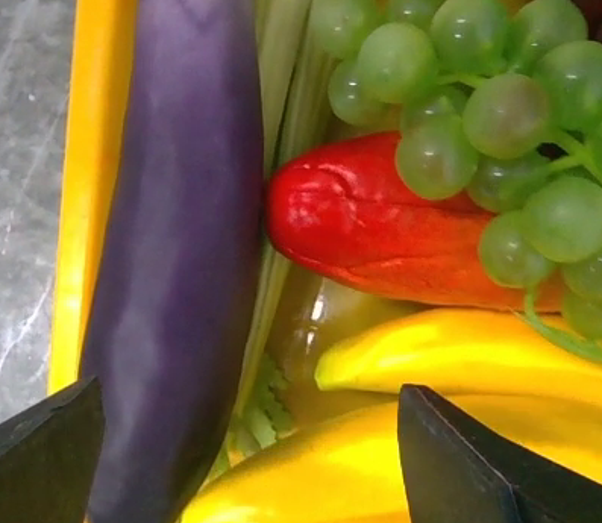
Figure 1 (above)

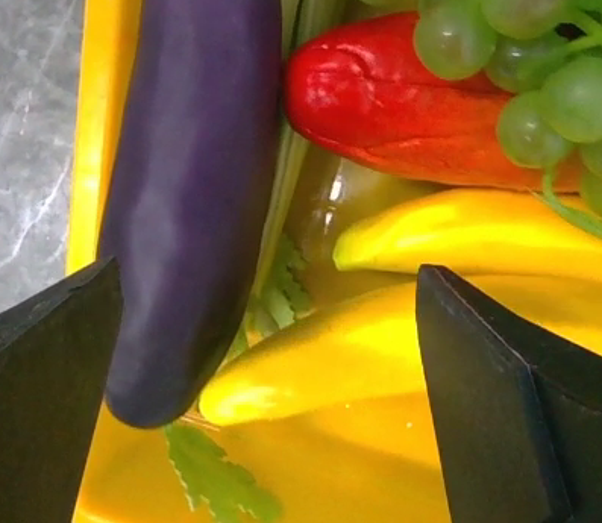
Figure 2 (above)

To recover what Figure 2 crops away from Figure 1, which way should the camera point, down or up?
Up.

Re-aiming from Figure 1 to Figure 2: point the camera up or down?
Down.

